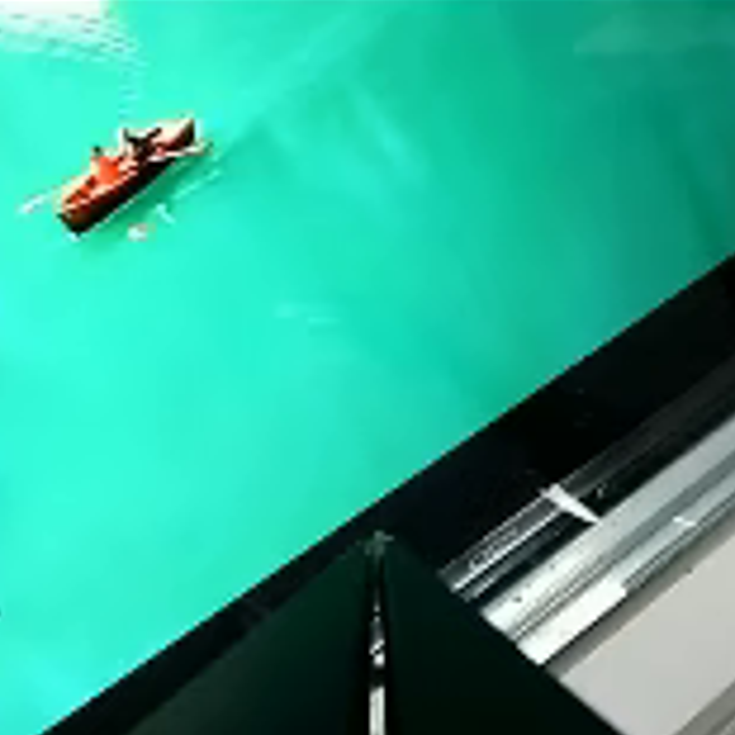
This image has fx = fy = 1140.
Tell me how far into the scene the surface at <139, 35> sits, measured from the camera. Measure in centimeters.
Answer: Somewhere near 41.9 cm.
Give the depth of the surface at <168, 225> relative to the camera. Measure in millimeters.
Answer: The camera is 425 mm from the surface at <168, 225>.
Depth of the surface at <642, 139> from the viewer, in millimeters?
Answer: Somewhere near 508 mm.
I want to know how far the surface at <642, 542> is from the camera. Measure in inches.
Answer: It's 20.3 in away.
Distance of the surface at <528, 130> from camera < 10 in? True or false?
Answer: False.
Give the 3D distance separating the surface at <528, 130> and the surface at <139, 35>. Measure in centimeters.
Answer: Roughly 16.6 cm.
